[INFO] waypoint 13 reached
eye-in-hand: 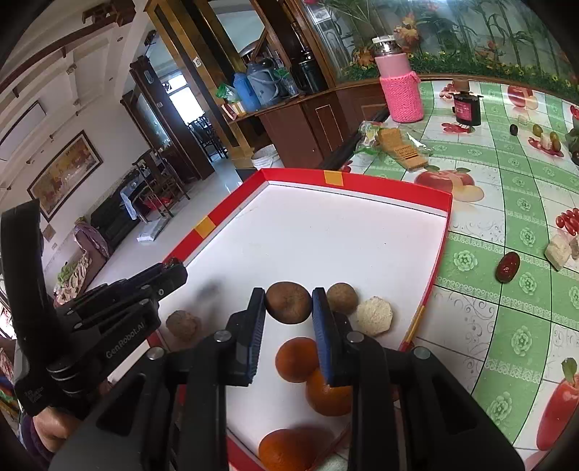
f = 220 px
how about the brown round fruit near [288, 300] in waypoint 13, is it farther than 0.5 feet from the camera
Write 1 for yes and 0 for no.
0

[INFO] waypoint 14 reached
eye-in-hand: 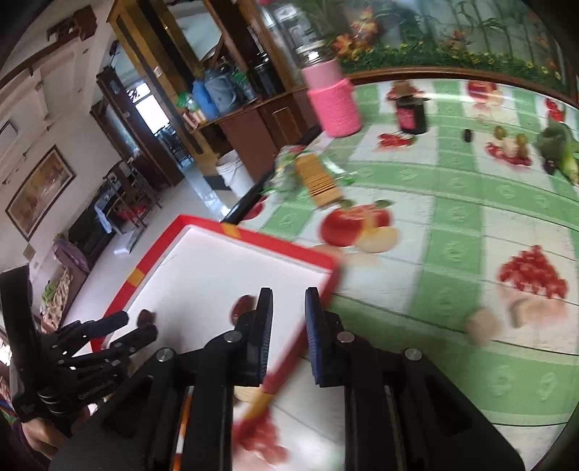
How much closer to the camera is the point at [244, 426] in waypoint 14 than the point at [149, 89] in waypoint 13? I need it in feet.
7.4 feet

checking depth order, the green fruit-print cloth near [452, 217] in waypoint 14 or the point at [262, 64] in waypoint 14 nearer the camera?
the green fruit-print cloth near [452, 217] in waypoint 14

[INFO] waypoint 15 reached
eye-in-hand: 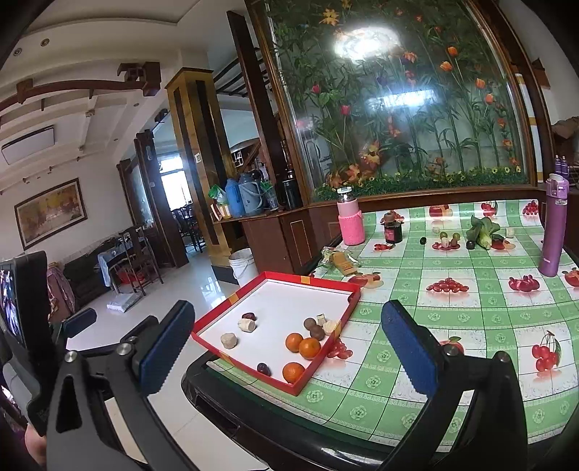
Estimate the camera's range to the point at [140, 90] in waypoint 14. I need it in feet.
10.7 feet

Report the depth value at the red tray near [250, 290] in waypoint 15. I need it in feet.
1.8 feet

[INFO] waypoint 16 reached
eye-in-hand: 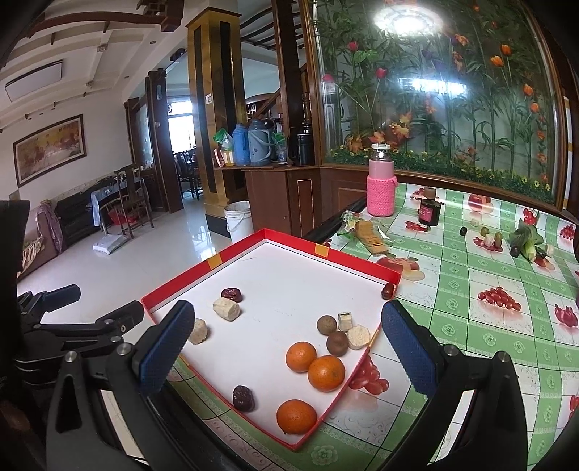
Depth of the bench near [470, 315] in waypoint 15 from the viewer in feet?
0.9 feet

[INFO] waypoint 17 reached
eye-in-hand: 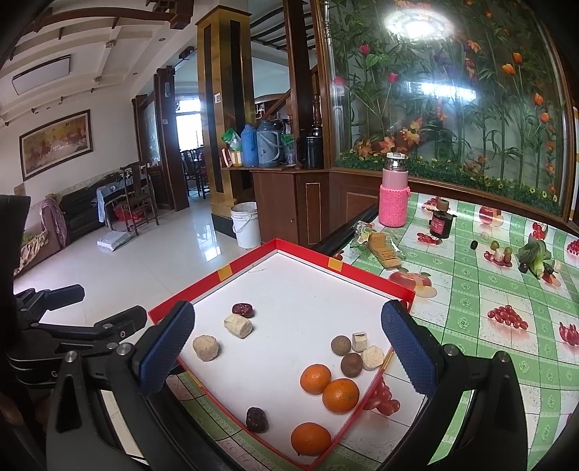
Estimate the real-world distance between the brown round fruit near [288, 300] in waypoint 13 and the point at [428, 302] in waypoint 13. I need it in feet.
0.3 feet

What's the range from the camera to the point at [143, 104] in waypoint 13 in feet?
10.0 feet

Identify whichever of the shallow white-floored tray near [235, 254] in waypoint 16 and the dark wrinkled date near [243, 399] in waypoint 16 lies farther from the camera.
the shallow white-floored tray

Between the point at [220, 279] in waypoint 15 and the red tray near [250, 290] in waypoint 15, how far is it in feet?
7.3 feet

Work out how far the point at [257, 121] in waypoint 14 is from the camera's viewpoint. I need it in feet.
4.1 feet

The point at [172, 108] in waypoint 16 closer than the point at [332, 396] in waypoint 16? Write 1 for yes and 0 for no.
0

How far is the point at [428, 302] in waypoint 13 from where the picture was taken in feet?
0.4 feet

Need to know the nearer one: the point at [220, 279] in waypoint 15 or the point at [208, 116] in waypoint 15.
the point at [208, 116] in waypoint 15

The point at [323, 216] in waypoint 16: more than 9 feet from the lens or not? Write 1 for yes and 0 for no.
0

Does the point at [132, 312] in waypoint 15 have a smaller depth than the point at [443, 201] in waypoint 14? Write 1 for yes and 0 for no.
0

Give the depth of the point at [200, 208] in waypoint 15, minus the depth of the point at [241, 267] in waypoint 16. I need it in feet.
6.5 feet

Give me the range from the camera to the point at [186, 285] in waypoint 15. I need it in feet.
8.9 feet

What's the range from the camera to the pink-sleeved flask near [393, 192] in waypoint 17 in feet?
1.6 feet

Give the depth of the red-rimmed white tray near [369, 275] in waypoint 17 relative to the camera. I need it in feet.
1.0 feet

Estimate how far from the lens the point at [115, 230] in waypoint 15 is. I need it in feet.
12.6 feet

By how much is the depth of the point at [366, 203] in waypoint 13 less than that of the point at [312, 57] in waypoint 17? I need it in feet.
3.9 feet

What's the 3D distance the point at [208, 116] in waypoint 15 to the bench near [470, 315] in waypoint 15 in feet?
8.6 feet

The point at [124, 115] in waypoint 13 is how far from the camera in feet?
10.7 feet

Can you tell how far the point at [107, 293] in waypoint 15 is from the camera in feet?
10.0 feet

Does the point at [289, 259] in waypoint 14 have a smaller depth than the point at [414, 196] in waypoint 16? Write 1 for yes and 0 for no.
1

